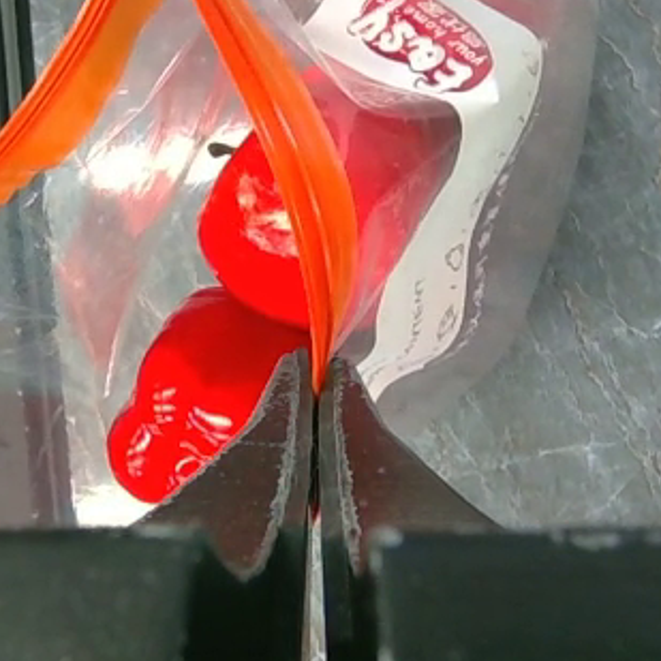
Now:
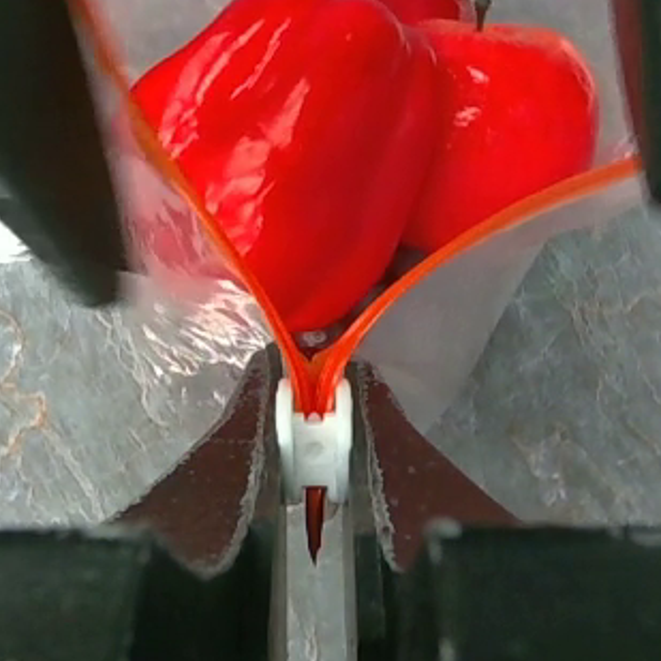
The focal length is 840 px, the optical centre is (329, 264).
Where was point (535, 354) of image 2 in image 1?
[604, 500]
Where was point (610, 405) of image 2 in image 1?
out of view
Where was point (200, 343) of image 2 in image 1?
hidden
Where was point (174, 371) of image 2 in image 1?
hidden
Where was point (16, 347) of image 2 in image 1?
hidden
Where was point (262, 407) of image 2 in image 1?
on the gripper
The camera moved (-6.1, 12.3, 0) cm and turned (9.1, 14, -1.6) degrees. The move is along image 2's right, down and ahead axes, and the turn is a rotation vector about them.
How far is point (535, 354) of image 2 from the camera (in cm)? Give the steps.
Same point in image 1: (604, 500)
Lens distortion: small
With the camera's turn undone = (604, 500) rotated by (-9.1, -14, 1.6) degrees = (390, 642)
Shift in y = 642 − 354 = 288 px
Pixels from centre = 642 − 264 = 378 px
Depth = (focal length × move down − pixels from centre × move ahead) / shift = (840 × 12.3 − 378 × 0) / 288 = (10332 − 0) / 288 = 10332 / 288 = 35.9 cm
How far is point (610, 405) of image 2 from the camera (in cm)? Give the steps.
Same point in image 1: out of view, so can't triangulate
Depth by eye ≈ 35.3 cm
